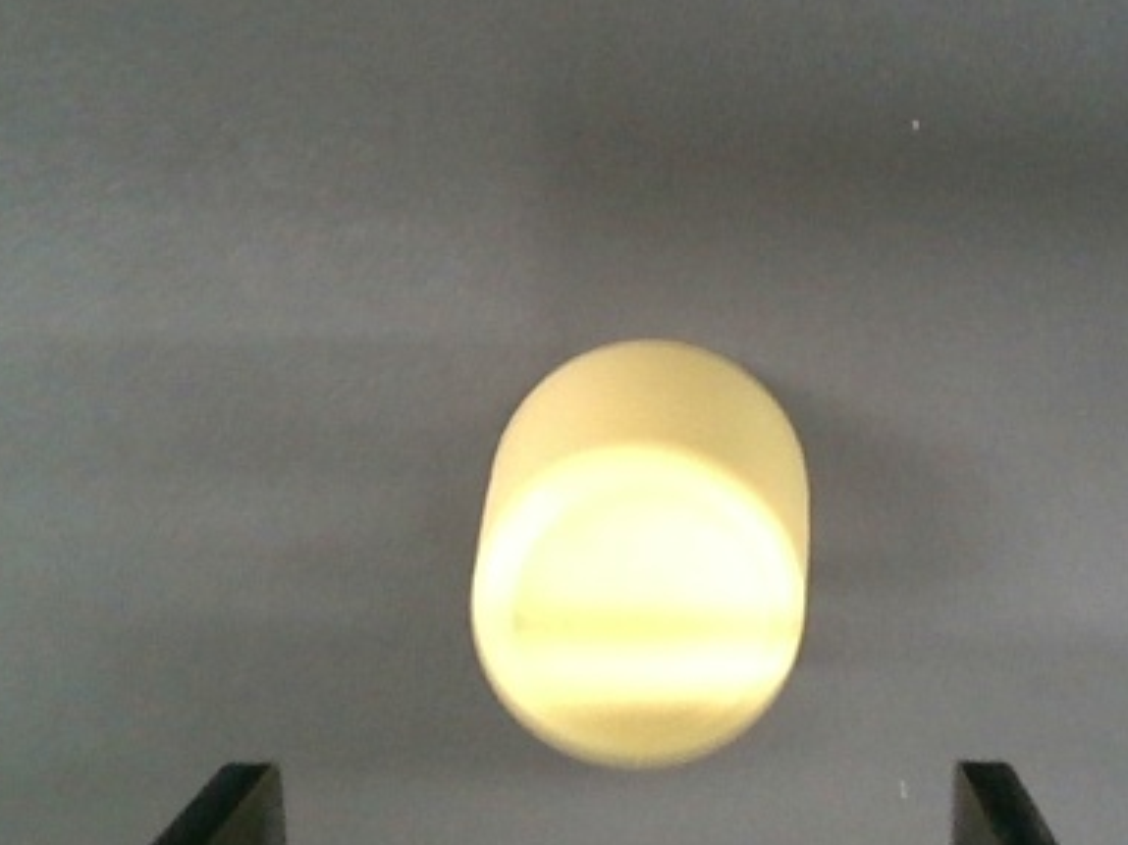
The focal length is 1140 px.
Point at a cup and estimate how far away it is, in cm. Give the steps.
Location: (640, 590)
Edges: (479, 536), (807, 572)
Span in pixels = sqrt((807 - 479)**2 + (572 - 536)**2) = 330 px
Real span ~ 5.6 cm
Distance from the camera = focal length * real span / span in pixels = 1140 * 5.6 / 330 = 19.3 cm
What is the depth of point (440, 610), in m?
0.277
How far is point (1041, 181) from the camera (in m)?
0.263
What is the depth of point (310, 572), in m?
0.276
